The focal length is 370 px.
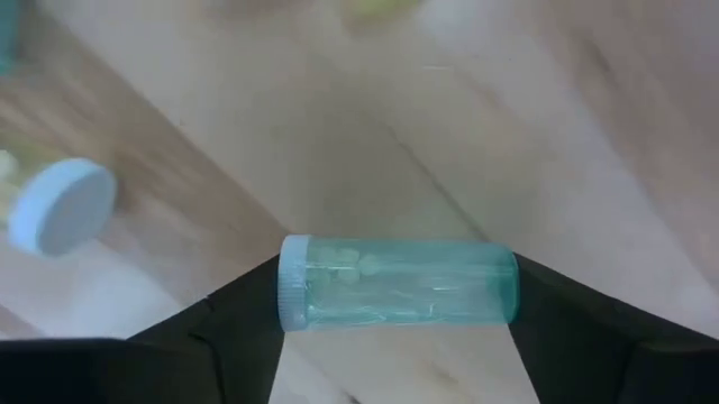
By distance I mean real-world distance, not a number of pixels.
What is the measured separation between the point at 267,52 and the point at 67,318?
0.372 ft

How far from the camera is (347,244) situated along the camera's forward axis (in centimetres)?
9.8

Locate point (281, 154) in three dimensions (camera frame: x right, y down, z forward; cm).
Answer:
(-2.3, -1.4, 10.6)

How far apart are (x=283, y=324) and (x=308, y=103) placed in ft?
0.194

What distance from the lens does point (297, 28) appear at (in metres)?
0.095

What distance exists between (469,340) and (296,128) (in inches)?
3.66

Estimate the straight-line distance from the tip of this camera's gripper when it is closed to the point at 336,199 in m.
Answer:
0.027

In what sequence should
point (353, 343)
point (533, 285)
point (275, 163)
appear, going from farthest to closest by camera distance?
point (353, 343) → point (275, 163) → point (533, 285)

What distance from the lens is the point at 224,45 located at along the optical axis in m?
0.096

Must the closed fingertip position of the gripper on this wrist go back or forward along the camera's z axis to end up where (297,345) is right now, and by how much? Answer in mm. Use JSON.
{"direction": "forward", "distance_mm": 19}

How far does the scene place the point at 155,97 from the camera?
100 millimetres

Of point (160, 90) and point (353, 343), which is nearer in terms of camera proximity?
point (160, 90)

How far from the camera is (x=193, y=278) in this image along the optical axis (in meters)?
0.119

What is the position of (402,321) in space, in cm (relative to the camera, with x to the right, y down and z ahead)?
(1.1, 3.0, 9.4)

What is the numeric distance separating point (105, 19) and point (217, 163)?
1.79 inches

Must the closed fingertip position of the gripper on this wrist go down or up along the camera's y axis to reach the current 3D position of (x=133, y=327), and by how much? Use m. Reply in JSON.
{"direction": "down", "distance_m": 0.024}

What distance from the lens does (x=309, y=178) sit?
10.8 centimetres

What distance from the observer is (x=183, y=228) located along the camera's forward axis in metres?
0.113

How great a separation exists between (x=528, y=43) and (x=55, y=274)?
16.0 centimetres

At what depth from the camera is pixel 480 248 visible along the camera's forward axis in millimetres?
99

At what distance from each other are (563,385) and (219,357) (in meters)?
0.068

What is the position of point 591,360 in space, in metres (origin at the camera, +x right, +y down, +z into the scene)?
(0.042, 0.029, 0.066)

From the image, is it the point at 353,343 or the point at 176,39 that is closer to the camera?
the point at 176,39

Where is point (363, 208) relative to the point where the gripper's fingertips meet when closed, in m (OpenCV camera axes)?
(-0.010, -0.017, 0.002)

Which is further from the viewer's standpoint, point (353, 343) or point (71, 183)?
point (353, 343)

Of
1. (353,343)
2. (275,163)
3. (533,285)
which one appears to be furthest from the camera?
(353,343)

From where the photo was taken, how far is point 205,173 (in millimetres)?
107
